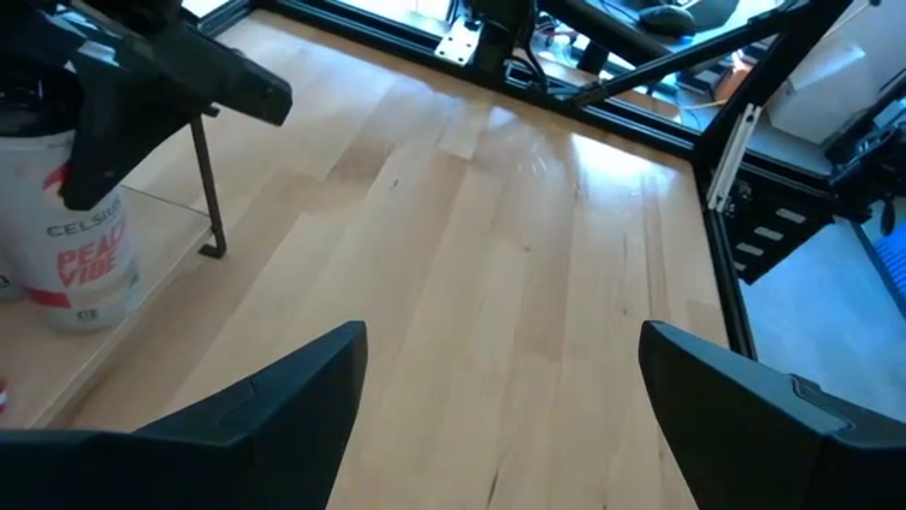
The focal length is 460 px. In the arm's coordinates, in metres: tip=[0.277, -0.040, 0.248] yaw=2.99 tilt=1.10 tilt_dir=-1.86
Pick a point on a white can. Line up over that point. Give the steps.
White can: at (78, 241)
Where the gripper would land: below the picture
Gap right in the picture: about -0.186 m
Gap up in the picture: about 0.112 m
Picture right, in the arm's axes = (cos(yaw), sin(yaw)) = (cos(2.99), sin(2.99)) = (-0.989, 0.151)
Picture up, in the arm's axes = (-sin(yaw), cos(yaw)) = (-0.151, -0.989)
Move = gap right * picture right + gap up * picture up = -0.186 * (-0.989, 0.151) + 0.112 * (-0.151, -0.989) = (0.167, -0.139) m
New position = tip + move = (0.277, -0.040) + (0.167, -0.139) = (0.444, -0.179) m
Length of the move = sqrt(0.167^2 + (-0.139)^2) = 0.217 m
Lined up before the move (within 0.02 m)? 0.217 >= 0.02, so no
